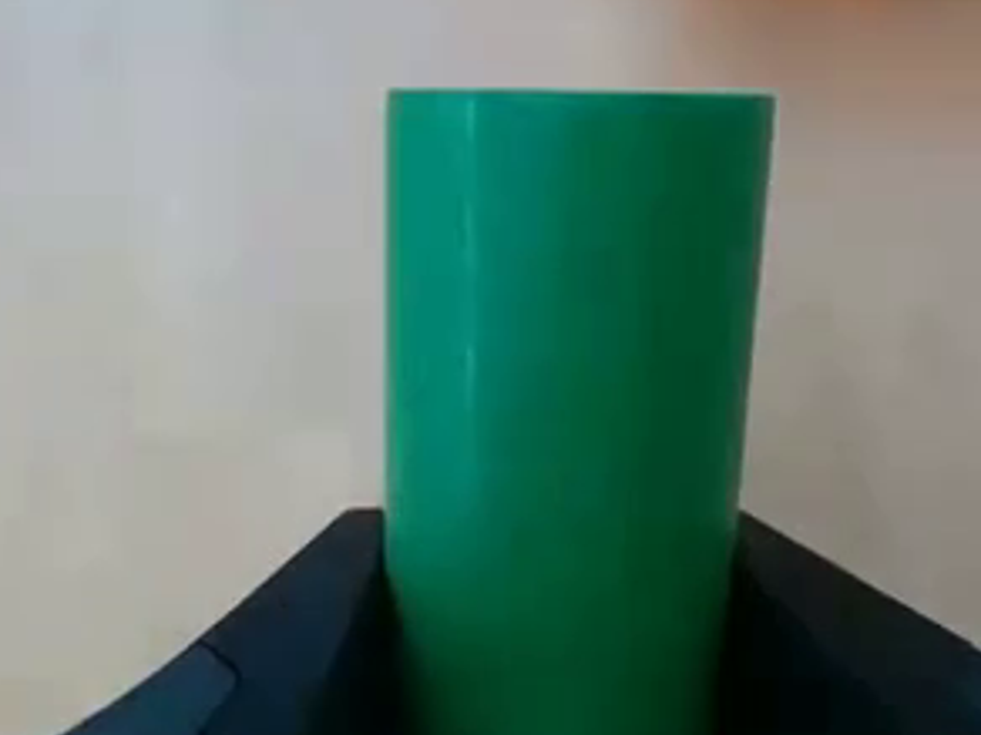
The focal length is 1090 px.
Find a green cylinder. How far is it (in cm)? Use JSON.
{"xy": [572, 196], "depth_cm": 7.5}
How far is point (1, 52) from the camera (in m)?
0.25
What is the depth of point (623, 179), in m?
0.07
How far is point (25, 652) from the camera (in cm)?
23.1
